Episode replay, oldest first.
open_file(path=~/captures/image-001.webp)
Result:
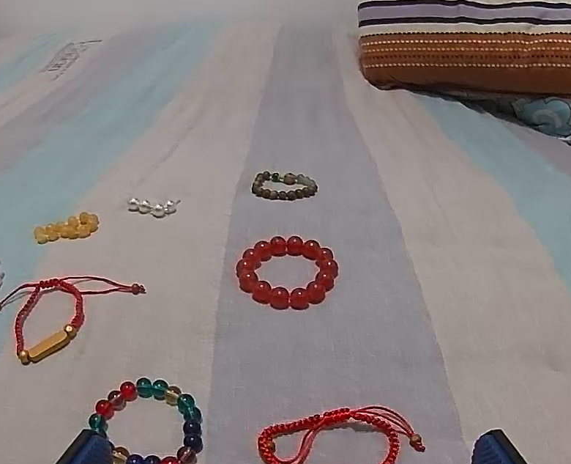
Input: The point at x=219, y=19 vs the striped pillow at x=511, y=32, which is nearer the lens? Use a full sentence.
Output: From the camera's viewpoint, the closer of the point at x=219, y=19 and the striped pillow at x=511, y=32 is the striped pillow at x=511, y=32.
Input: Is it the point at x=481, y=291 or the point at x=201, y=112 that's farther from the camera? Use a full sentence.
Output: When the point at x=481, y=291 and the point at x=201, y=112 are compared by camera distance, the farther is the point at x=201, y=112.
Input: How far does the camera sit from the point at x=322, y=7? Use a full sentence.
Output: The camera sees the point at x=322, y=7 at a depth of 47.2 inches.
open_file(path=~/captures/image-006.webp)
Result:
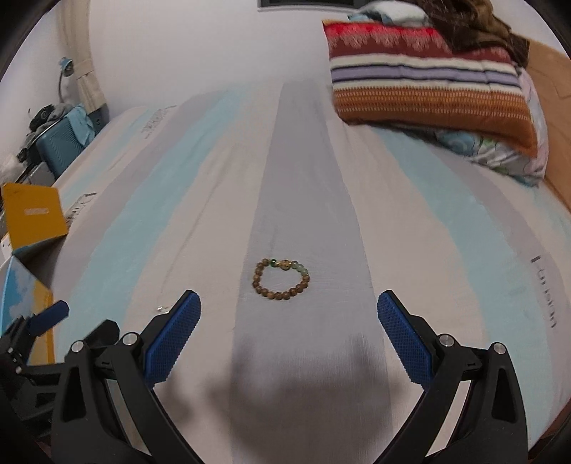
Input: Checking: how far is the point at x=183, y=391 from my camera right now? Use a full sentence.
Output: The distance between the camera and the point at x=183, y=391 comes out to 6.0 inches.
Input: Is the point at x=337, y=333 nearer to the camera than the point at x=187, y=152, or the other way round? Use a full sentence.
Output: The nearer to the camera, of the point at x=187, y=152 and the point at x=337, y=333, is the point at x=337, y=333.
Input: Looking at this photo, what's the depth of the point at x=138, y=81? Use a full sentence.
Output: The point at x=138, y=81 has a depth from the camera of 28.8 inches.
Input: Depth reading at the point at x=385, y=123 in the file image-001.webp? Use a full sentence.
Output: The distance between the lens and the point at x=385, y=123 in the file image-001.webp is 26.6 inches.
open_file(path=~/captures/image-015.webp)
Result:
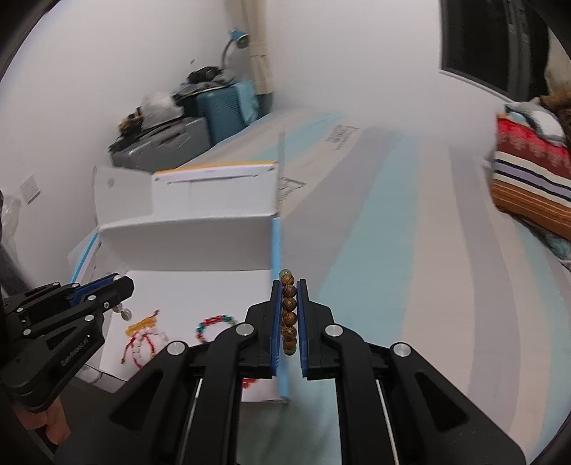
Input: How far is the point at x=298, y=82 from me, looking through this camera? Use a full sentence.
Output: The point at x=298, y=82 sits 41.9 inches from the camera.
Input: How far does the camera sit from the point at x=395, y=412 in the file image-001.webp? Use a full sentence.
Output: The distance between the lens and the point at x=395, y=412 in the file image-001.webp is 9.2 inches.
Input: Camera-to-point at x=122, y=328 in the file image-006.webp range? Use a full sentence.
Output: Looking through the camera, the point at x=122, y=328 in the file image-006.webp is about 7.4 inches away.
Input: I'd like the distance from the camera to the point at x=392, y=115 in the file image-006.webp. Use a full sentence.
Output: The camera depth at the point at x=392, y=115 in the file image-006.webp is 20.1 inches.
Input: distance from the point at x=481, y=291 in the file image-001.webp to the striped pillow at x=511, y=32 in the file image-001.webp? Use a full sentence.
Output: The estimated distance from the striped pillow at x=511, y=32 in the file image-001.webp to the point at x=481, y=291 in the file image-001.webp is 25.2 inches.
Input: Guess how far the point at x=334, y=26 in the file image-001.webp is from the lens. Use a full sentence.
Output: The image puts the point at x=334, y=26 in the file image-001.webp at a depth of 46.4 inches.
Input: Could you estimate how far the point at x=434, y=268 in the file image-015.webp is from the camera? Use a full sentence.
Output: The point at x=434, y=268 in the file image-015.webp is at a depth of 14.7 inches.
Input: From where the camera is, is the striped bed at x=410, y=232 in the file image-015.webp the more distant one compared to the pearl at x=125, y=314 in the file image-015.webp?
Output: yes
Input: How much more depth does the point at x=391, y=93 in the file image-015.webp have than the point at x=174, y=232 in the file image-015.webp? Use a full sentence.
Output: The extra depth of the point at x=391, y=93 in the file image-015.webp over the point at x=174, y=232 in the file image-015.webp is 22.7 inches.
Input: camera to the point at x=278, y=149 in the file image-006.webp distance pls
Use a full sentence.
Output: The image puts the point at x=278, y=149 in the file image-006.webp at a depth of 18.4 inches.
